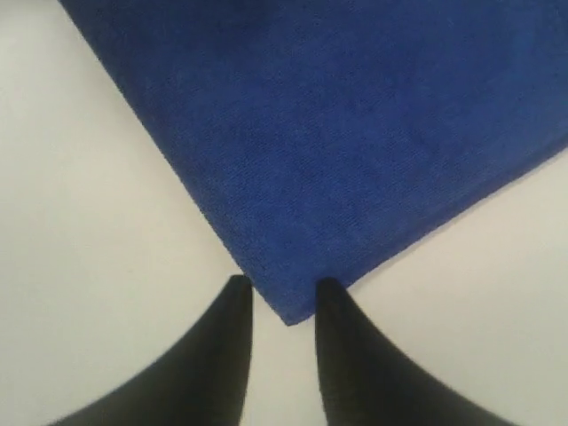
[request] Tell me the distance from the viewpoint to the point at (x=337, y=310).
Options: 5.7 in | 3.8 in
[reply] 3.8 in
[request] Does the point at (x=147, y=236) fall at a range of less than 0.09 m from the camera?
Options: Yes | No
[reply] No
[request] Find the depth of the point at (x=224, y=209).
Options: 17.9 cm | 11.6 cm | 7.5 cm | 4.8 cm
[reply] 17.9 cm
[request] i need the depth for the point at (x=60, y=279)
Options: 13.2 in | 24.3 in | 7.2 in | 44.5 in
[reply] 7.2 in
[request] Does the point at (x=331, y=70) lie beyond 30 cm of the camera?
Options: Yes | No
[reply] No
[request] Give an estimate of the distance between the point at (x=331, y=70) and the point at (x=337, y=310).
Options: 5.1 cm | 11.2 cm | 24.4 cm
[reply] 11.2 cm
